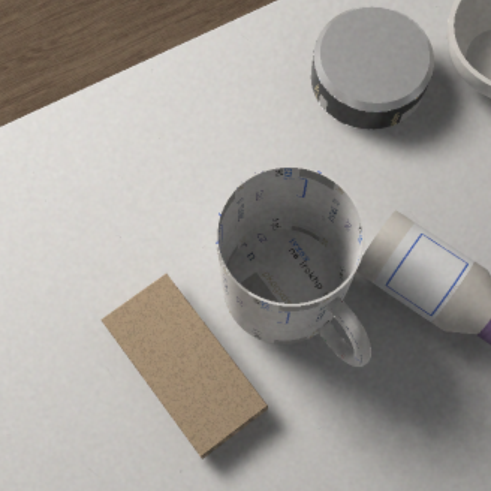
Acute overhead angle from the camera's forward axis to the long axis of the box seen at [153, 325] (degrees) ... 37°
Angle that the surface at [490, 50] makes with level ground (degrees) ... 0°
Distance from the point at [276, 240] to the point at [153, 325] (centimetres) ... 10.4 centimetres
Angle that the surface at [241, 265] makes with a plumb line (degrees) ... 90°
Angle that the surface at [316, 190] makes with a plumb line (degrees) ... 0°
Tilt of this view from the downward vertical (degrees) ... 19°
